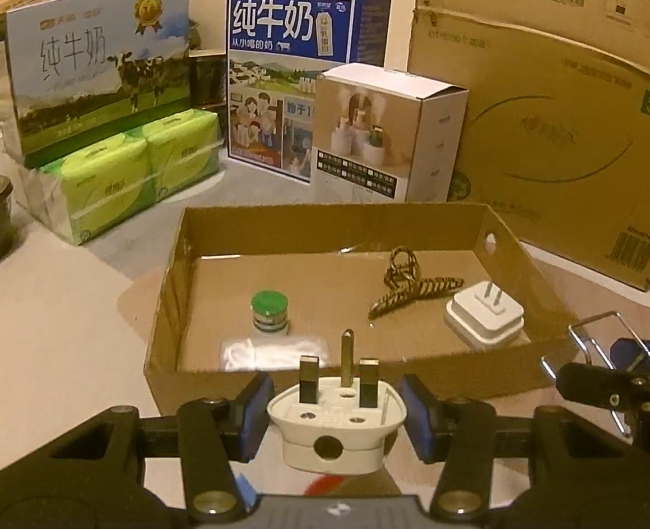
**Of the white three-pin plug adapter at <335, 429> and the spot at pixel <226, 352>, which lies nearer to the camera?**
white three-pin plug adapter at <335, 429>

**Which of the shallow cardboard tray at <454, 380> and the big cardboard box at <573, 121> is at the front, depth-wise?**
shallow cardboard tray

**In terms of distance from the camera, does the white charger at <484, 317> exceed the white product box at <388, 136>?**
No.

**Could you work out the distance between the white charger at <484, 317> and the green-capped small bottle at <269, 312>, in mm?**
186

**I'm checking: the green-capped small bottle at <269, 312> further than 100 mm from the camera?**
Yes.

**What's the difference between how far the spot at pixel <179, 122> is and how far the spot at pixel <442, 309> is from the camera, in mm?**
138

